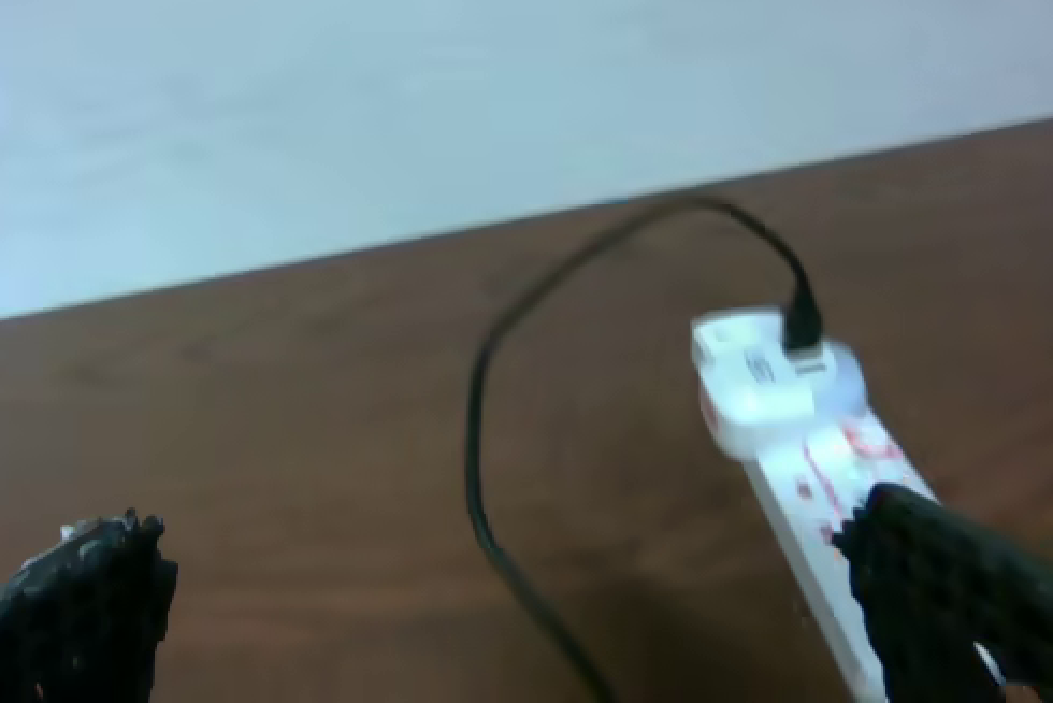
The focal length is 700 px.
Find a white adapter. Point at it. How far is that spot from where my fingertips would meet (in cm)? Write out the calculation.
Where the fingertips would meet: at (482, 569), depth ~ 9.5 cm
White adapter: at (794, 422), depth ~ 30.8 cm
Forward = object depth - fingertip depth = 30.8 - 9.5 = 21.3 cm
Right of the fingertips ~ 13.8 cm
Down from the fingertips ~ 1.4 cm
Total distance = sqrt(forward**2 + right**2 + down**2) = sqrt(21.3**2 + 13.8**2 + 1.4**2) = 25.4 cm
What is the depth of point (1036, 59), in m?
0.54
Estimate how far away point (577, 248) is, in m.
0.54
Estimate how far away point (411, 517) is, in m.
0.37
